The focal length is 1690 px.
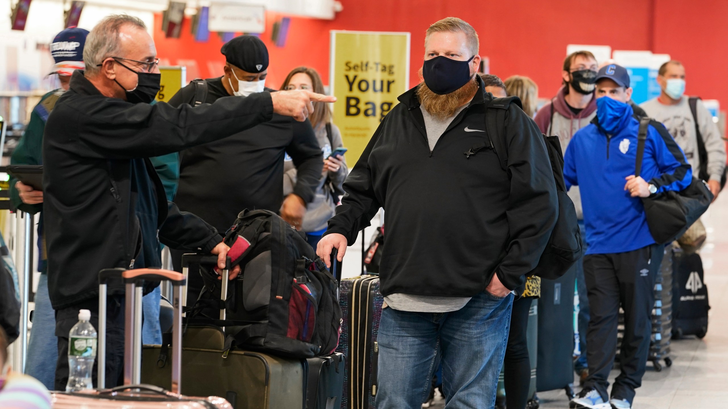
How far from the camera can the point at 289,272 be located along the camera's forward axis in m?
5.80

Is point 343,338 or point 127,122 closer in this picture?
point 127,122

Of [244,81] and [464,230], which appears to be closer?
[464,230]

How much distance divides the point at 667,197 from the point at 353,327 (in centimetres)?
200

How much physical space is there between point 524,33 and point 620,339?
22.6 metres

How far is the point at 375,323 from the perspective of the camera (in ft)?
25.2

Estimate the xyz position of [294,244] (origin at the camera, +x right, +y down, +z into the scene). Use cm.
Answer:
(-24, 14, 587)

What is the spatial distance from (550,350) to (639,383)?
23.1 inches

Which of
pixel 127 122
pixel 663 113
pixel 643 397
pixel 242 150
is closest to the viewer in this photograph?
pixel 127 122

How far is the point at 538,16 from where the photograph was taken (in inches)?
1308

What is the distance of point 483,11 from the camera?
33.9 metres

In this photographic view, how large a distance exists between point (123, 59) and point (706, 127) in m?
8.07

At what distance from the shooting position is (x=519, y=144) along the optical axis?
509cm

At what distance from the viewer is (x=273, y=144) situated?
25.2 feet

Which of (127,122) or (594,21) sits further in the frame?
(594,21)

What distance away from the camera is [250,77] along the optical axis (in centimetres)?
767

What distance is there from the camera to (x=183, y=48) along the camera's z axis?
3719 cm

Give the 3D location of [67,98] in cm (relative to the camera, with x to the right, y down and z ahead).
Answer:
(-85, -31, 486)

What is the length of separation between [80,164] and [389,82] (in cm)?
843

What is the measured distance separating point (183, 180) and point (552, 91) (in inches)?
1037

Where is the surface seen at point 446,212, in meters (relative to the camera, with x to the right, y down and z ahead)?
(0.25, 0.03, 5.11)

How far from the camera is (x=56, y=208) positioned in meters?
4.80

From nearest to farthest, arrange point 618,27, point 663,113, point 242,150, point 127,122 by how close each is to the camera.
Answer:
point 127,122 < point 242,150 < point 663,113 < point 618,27
